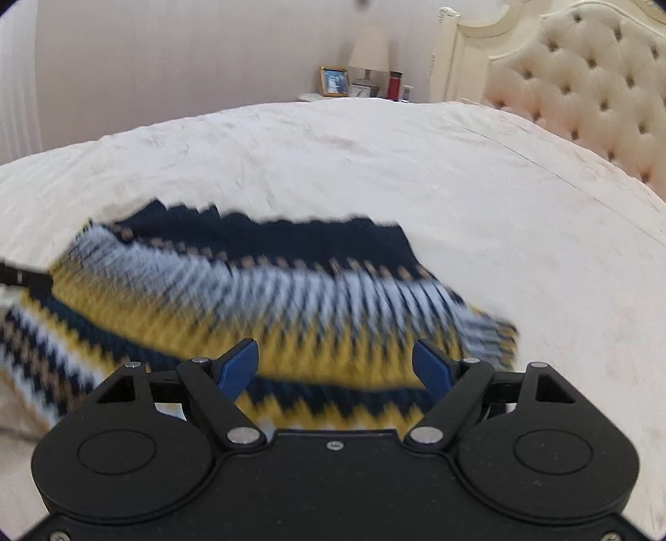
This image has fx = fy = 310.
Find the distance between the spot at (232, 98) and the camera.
It's roughly 1.120 m from the lens.

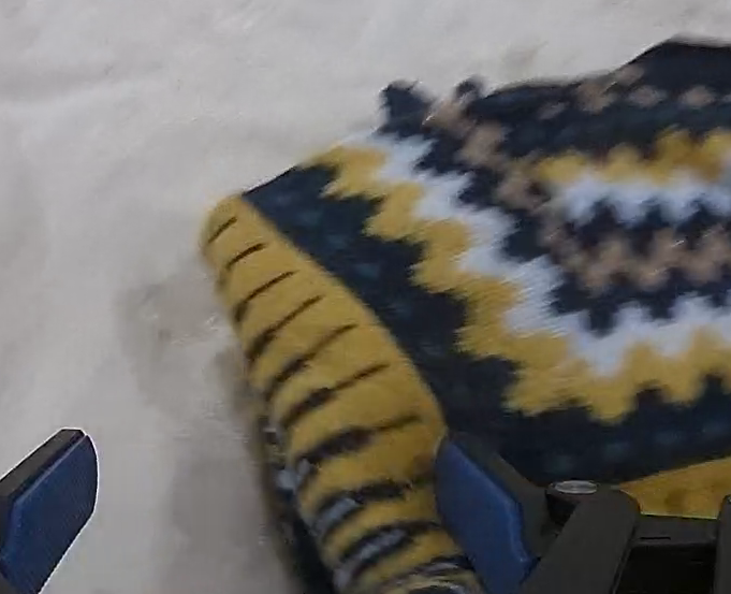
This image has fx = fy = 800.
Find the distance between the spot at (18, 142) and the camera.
It's roughly 0.240 m from the lens.

